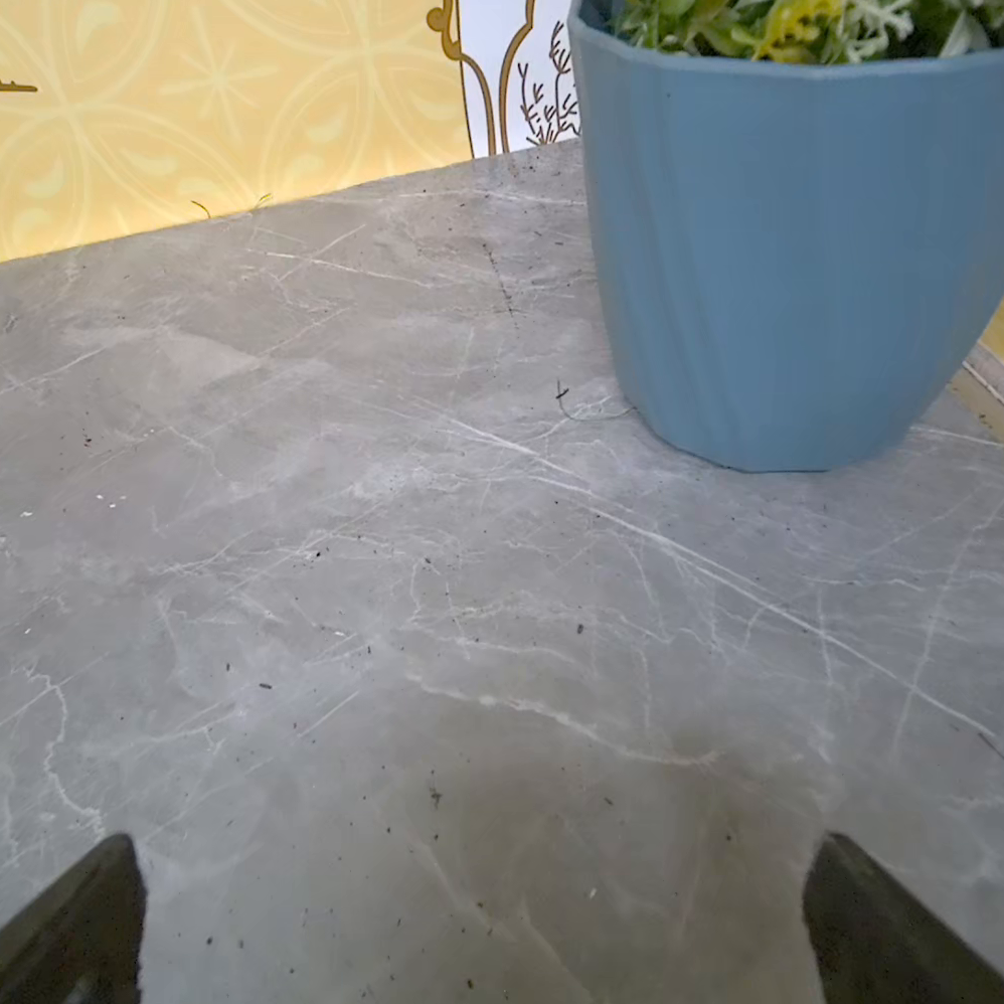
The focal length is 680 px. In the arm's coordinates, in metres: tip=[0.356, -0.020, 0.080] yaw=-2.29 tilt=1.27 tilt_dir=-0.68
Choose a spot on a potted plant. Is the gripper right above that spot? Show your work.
Potted plant: at (863, 59)
Going straight down, the gripper lands at: (507, 1001)
Gap right in the image ≈ 0.089 m
Gap up in the image ≈ 0.122 m
Image right, in the arm's axes = (cos(yaw), sin(yaw)) = (cos(-2.29), sin(-2.29)) = (-0.659, -0.752)
Image up, in the arm's axes = (-sin(yaw), cos(yaw)) = (0.752, -0.659)
Move = gap right × image right + gap up × image up = 0.089 × (-0.659, -0.752) + 0.122 × (0.752, -0.659) = (0.033, -0.147) m
Goal = tip + move = (0.356, -0.020) + (0.033, -0.147) = (0.389, -0.167) m
Distance to move = √(0.033² + (-0.147)²) = 0.151 m
Lined up (within 0.02 m)? 0.151 ≥ 0.02, so no
